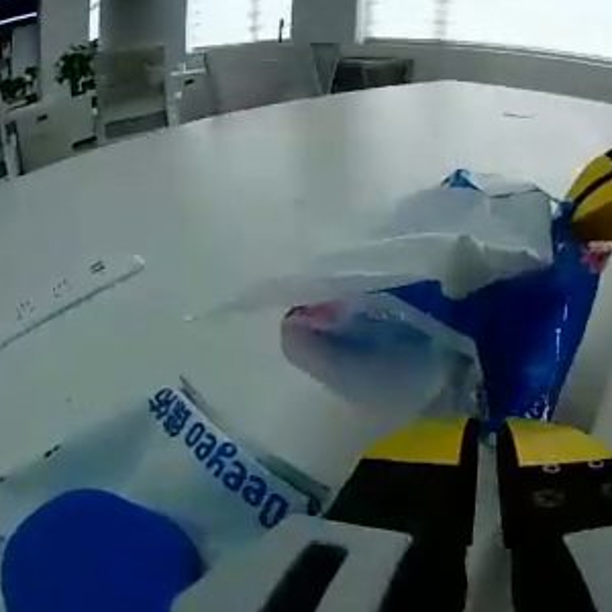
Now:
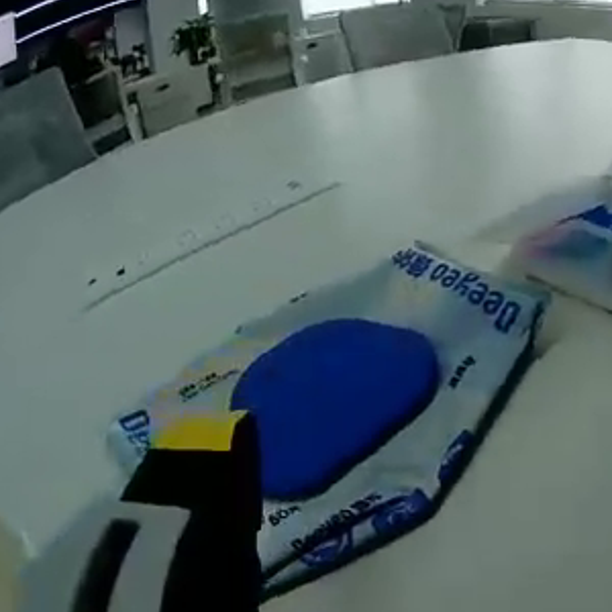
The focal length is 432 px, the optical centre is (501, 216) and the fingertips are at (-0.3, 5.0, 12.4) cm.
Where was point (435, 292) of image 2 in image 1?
[190, 464]
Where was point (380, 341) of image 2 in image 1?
[130, 525]
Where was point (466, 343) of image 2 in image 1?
[224, 541]
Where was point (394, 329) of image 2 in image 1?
[145, 510]
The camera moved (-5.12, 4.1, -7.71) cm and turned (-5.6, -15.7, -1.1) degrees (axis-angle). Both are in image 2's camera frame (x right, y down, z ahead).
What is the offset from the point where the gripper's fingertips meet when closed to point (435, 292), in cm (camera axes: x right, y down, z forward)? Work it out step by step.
Match in image 1: (190, 464)
Lens distortion: too large to triangulate
Estimated depth ≈ 22.8 cm
Right of the camera = (x - centre x) * depth / focal length = (435 - 501) * 22.8 / 432 = -3.5 cm
Down from the camera = (y - centre y) * depth / focal length = (292 - 216) * 22.8 / 432 = 4.0 cm
Offset = (right, down, depth) - fingertips = (-3.5, 4.0, 22.8) - (-0.3, 5.0, 12.4) = (-3.2, -1.0, 10.4) cm
Between the fingers? no
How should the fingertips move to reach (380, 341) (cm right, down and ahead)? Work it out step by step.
Match in image 1: (130, 525)
Lens distortion: too large to triangulate
Estimated depth ≈ 20.0 cm
Right of the camera ≈ -5.9 cm
Down from the camera ≈ 6.1 cm
Offset = (right, down, depth) - fingertips = (-5.9, 6.1, 20.0) - (-0.3, 5.0, 12.4) = (-5.6, 1.1, 7.6) cm
Between the fingers? no
